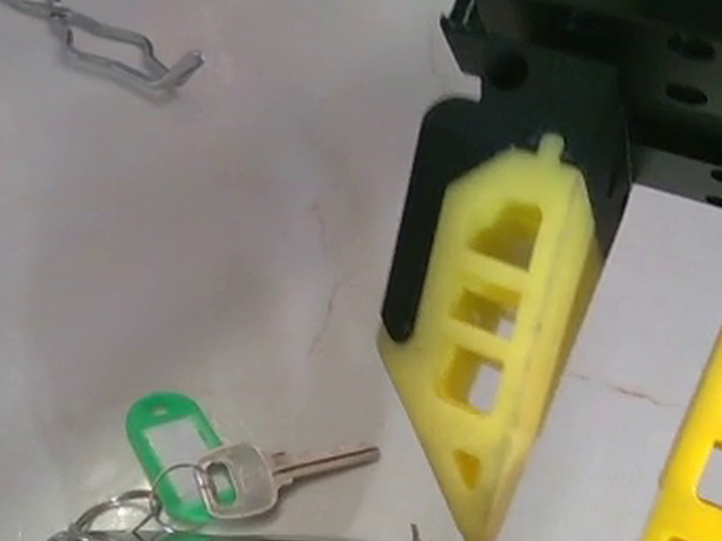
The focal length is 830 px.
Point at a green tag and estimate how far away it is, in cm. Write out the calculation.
Location: (171, 432)
Edge pixels: (145, 475), (218, 437)
Apparent size = √((218 - 145)² + (475 - 437)²) = 82 px
Physical size ≈ 2.3 cm
Depth = focal length × physical size / apparent size = 830 × 2.3 / 82 = 23.3 cm
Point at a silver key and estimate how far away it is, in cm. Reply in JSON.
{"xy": [241, 470], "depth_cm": 23.3}
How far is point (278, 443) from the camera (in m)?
0.247
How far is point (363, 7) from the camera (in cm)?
49.2
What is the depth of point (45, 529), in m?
0.217
